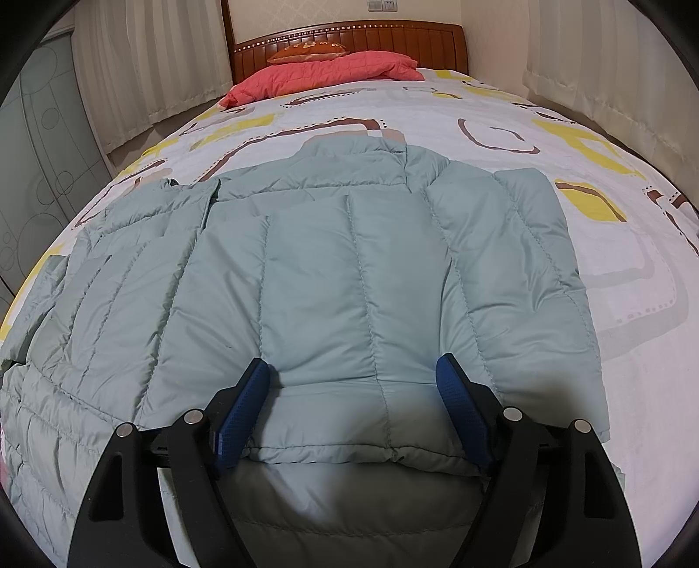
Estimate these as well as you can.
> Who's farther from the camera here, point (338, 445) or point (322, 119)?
point (322, 119)
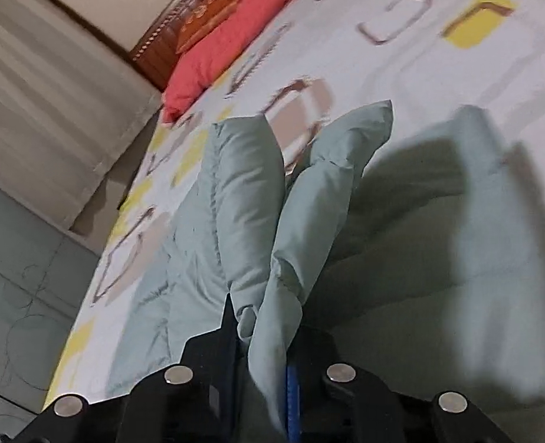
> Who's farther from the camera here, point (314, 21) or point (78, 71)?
point (78, 71)
